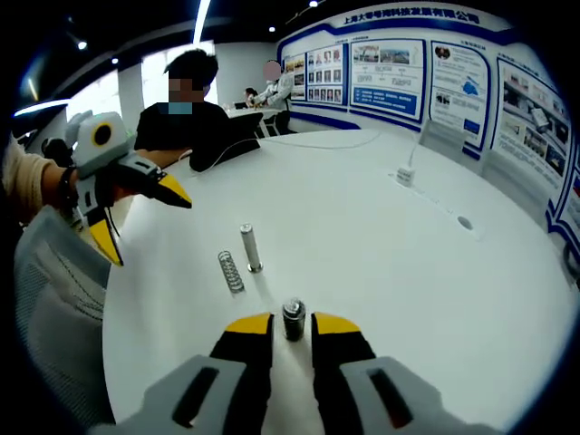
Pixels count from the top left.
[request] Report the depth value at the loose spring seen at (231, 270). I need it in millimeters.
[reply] 189 mm
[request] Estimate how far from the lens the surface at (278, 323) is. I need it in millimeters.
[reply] 153 mm
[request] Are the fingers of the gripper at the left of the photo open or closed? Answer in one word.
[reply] Open
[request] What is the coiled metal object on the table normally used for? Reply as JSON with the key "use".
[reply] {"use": "storing energy when compressed and pushing parts back into place"}
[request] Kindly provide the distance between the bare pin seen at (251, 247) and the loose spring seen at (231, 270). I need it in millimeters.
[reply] 37 mm
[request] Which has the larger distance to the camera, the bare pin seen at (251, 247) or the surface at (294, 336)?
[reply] The bare pin seen at (251, 247)
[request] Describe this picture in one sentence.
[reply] A gripper with yellow-tipped fingers reaches over a white table holding a few small metal parts, with another gripper at the left, people seated beyond and display boards along the wall.
